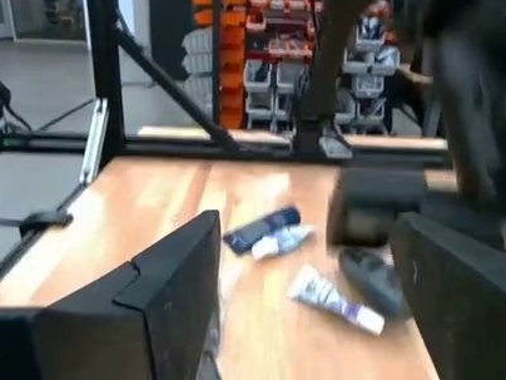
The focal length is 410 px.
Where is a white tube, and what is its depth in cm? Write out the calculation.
Position in the image: (311, 291)
Edges: (294, 279), (381, 316)
Size in the image = √((381 − 294)² + (316 − 279)²) = 95 px
True size ≈ 9.4 cm
Distance = focal length × true size ÷ size in the image = 410 × 9.4 ÷ 95 = 40.6 cm
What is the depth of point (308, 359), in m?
0.348
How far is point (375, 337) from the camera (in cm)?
37.2
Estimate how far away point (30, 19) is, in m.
5.052
